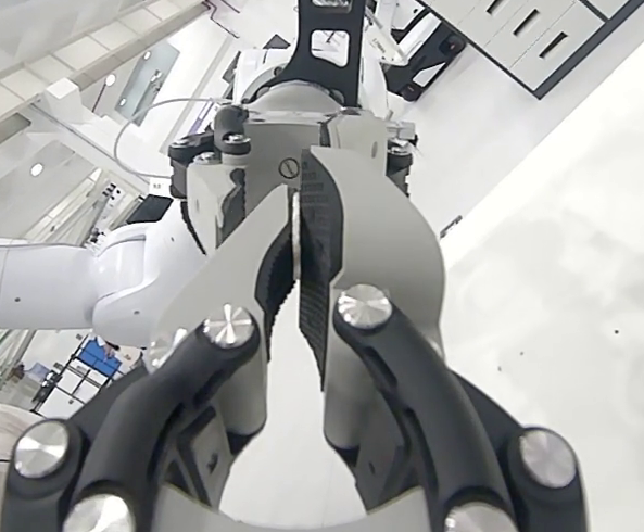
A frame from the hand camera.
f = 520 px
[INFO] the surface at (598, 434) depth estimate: 0.286 meters.
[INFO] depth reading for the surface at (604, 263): 0.342 meters.
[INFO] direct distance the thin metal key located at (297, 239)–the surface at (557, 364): 0.270 meters.
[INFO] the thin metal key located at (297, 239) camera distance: 0.118 meters.
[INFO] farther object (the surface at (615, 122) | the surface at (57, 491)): The surface at (615, 122).
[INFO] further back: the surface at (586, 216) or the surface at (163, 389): The surface at (586, 216).
